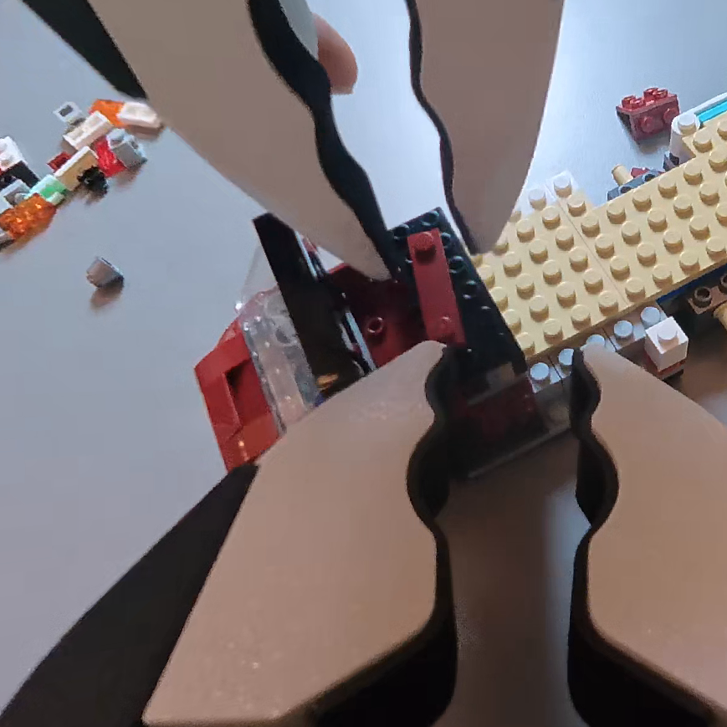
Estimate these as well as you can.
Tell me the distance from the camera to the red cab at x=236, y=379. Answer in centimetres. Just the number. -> 17.4
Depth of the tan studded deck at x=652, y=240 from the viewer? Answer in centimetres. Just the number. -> 17.0
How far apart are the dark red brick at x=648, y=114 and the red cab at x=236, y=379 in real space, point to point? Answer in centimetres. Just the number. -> 15.2
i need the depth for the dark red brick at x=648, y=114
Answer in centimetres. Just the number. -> 20.7
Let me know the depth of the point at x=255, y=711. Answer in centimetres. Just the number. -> 6.6
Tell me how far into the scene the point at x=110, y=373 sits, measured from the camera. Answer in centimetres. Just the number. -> 23.6
